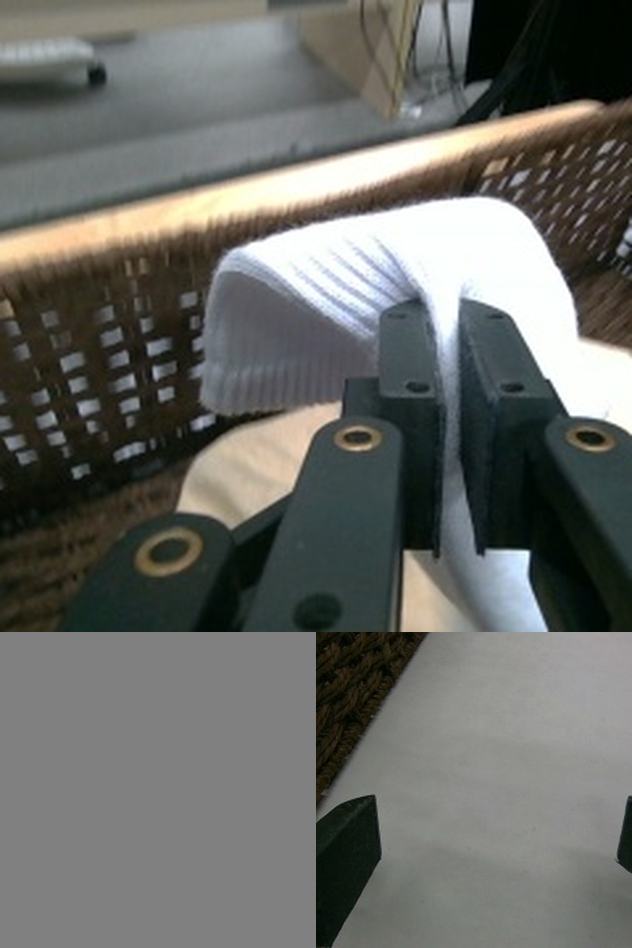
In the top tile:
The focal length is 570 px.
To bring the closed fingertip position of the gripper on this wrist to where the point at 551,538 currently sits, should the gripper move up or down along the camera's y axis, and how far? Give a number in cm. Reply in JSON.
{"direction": "down", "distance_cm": 2.0}

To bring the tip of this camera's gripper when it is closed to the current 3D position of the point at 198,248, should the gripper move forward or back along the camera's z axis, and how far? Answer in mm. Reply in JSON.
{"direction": "forward", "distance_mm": 88}

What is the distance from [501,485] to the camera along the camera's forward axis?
76mm

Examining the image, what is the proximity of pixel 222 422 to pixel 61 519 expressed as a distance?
0.234 ft

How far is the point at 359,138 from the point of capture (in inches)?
63.03

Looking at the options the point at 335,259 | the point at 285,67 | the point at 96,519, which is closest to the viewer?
the point at 335,259

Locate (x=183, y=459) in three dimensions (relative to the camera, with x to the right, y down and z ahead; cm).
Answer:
(-5.7, 6.3, 25.7)

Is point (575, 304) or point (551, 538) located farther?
point (575, 304)

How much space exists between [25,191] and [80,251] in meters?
1.38

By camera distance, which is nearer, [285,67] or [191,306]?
[191,306]

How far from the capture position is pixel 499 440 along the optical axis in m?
0.07

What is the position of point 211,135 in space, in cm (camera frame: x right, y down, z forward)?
(-27.5, -48.7, 158.3)

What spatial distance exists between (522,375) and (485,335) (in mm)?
15

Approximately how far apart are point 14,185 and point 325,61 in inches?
39.97

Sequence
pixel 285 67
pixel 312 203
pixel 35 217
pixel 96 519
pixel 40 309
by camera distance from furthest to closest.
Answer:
pixel 285 67 > pixel 35 217 > pixel 96 519 > pixel 312 203 > pixel 40 309

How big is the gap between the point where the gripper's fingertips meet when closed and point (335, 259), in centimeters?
3.0

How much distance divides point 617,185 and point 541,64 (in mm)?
1251

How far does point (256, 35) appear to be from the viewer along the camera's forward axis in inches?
79.58

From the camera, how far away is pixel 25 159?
1.48m

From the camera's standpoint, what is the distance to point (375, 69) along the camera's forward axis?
5.339ft

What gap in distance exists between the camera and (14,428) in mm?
209

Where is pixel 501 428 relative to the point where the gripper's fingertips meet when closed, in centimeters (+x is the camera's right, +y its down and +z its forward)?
(0.2, 0.7, -3.8)

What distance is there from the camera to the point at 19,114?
5.303 feet

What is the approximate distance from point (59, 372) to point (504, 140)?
198 mm

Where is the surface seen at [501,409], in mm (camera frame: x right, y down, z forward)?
(25, 12, 73)

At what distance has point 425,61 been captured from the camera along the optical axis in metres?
1.73

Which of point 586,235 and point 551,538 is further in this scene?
point 586,235
